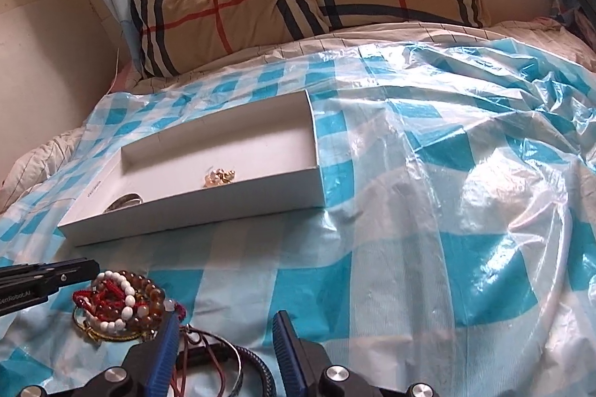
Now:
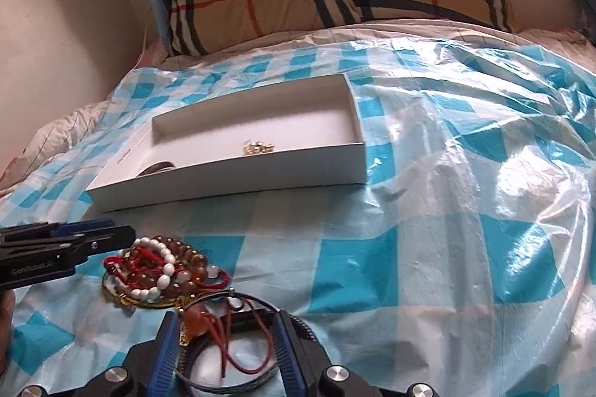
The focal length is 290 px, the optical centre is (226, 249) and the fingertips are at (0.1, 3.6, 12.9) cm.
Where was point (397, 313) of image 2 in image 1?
[348, 345]
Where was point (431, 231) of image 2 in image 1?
[386, 256]
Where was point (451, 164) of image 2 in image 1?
[409, 180]
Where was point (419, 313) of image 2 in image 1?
[372, 344]
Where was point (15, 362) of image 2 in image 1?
out of view
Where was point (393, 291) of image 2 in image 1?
[344, 323]
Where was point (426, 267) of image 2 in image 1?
[380, 295]
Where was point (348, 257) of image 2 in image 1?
[303, 287]
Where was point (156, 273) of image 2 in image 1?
[119, 306]
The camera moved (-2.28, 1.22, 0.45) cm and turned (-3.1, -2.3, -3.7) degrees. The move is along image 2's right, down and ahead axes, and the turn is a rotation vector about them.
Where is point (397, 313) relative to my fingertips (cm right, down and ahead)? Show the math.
Match in image 1: (348, 345)
Lens distortion: too large to triangulate
Depth: about 12.3 cm
Right of the camera: about 8.5 cm
Down from the camera: about 3.2 cm
From the fingertips = (right, down, depth) - fingertips = (8.5, 3.2, 12.3) - (0.1, 3.6, 12.9) = (8.4, -0.4, -0.6) cm
Would closing now pinch that exact spot? no
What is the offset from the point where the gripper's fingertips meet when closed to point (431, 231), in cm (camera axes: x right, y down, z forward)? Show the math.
Match in image 1: (386, 256)
Lens distortion: too large to triangulate
Depth: about 13.4 cm
Right of the camera: about 11.7 cm
Down from the camera: about -1.1 cm
From the fingertips = (right, down, depth) - fingertips = (11.7, -1.1, 13.4) - (0.1, 3.6, 12.9) = (11.6, -4.7, 0.5) cm
Would closing now pinch that exact spot? no
